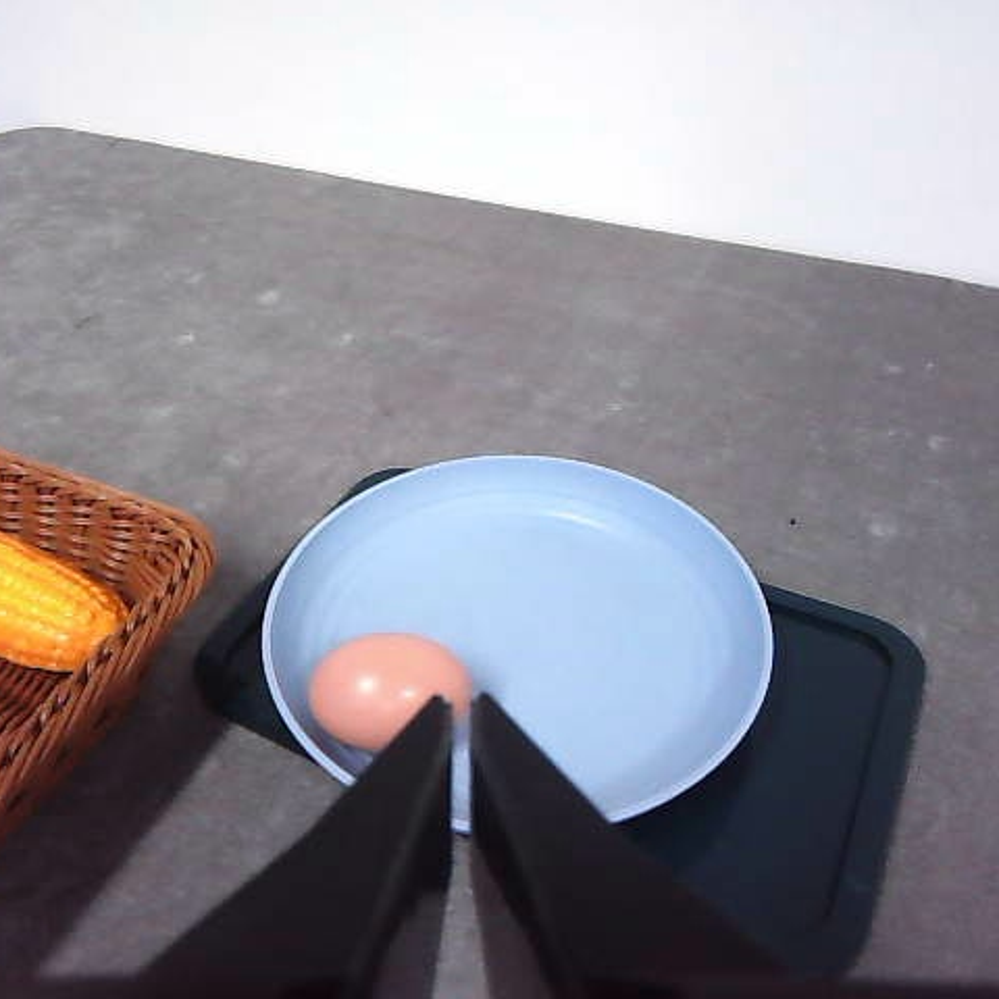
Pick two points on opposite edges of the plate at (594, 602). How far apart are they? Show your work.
Physical size ≈ 19.8 cm
Edge pixels: (271, 594), (770, 664)
Size in the image = √((770 - 271)² + (664 - 594)²) = 504 px
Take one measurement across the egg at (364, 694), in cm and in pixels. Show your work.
Physical size ≈ 5.4 cm
Edge pixels: (314, 716), (454, 656)
Size in the image = √((454 - 314)² + (716 - 656)²) = 152 px
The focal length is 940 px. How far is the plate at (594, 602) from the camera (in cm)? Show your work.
Depth = focal length × physical size / size in the image = 940 × 19.8 / 504 = 36.9 cm
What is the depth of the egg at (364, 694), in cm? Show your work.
Depth = focal length × physical size / size in the image = 940 × 5.4 / 152 = 33.4 cm
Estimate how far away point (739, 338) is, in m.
0.59
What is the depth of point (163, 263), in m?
0.69
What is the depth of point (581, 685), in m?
0.38
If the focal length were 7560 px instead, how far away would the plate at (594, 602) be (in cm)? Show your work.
Depth = focal length × physical size / size in the image = 7560 × 19.8 / 504 = 297.0 cm
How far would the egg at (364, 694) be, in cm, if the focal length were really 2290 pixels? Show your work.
Depth = focal length × physical size / size in the image = 2290 × 5.4 / 152 = 81.4 cm
